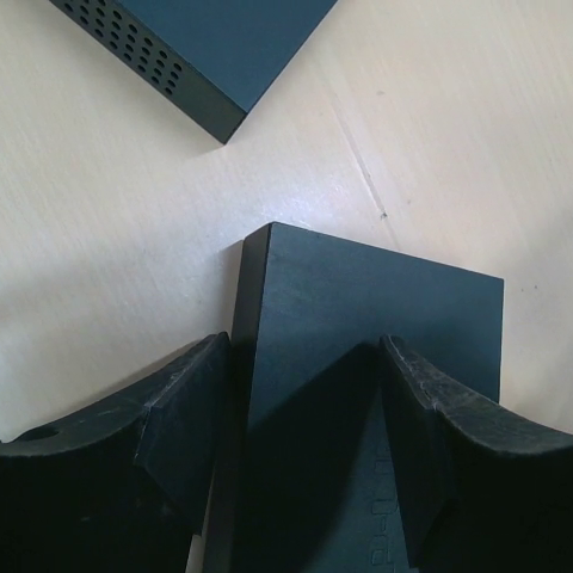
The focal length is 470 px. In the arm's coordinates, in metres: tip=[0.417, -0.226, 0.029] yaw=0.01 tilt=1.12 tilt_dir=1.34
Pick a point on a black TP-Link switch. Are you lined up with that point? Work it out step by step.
Black TP-Link switch: at (211, 54)
Where the gripper would land if lowered straight down: (303, 344)
Offset right in the picture ≈ -0.036 m
Offset up in the picture ≈ 0.083 m
Picture right, in the arm's axes = (cos(yaw), sin(yaw)) = (cos(0.01), sin(0.01)) = (1.000, 0.010)
Picture up, in the arm's axes = (-sin(yaw), cos(yaw)) = (-0.010, 1.000)
Move = offset right × picture right + offset up × picture up = -0.036 × (1.000, 0.010) + 0.083 × (-0.010, 1.000) = (-0.037, 0.083) m
Goal = tip + move = (0.417, -0.226) + (-0.037, 0.083) = (0.380, -0.143) m
Length of the move = √((-0.037)² + 0.083²) = 0.091 m
Lined up (within 0.02 m)? 0.091 ≥ 0.02, so no
